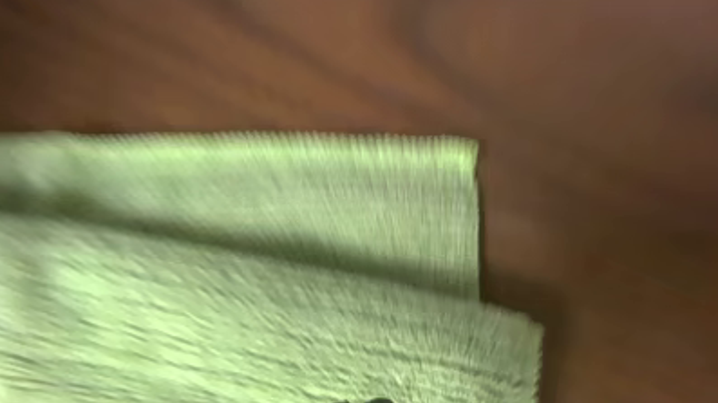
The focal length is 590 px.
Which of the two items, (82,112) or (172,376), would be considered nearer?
(172,376)

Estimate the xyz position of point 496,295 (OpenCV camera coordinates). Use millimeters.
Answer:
(43, 29, 182)

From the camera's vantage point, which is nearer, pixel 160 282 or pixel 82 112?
pixel 160 282

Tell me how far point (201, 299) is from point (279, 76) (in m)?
0.081

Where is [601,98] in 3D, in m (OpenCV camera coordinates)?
(0.077, -0.033, 0.190)

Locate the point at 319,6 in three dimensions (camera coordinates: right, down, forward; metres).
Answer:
(-0.014, -0.069, 0.212)

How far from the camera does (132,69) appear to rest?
8.59 inches

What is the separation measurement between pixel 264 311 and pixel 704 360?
0.133 metres

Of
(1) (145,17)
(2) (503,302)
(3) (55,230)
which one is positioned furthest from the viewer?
(1) (145,17)

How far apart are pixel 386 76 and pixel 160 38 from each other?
0.086 metres

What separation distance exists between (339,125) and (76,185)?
9.8cm

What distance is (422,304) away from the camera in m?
0.182

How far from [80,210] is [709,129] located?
0.212m

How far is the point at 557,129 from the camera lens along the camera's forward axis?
190mm

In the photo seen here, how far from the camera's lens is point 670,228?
7.03 inches

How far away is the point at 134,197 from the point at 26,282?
0.153 feet

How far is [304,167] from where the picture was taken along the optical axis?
199mm

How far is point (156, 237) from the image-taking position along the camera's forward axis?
7.87 inches

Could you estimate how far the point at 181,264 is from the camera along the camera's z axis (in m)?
0.194

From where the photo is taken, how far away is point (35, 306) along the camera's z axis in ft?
0.645

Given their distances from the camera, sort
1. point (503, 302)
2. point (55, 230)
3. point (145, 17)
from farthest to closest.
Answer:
1. point (145, 17)
2. point (55, 230)
3. point (503, 302)

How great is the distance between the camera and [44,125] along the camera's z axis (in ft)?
0.719

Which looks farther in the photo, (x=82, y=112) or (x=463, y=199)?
(x=82, y=112)
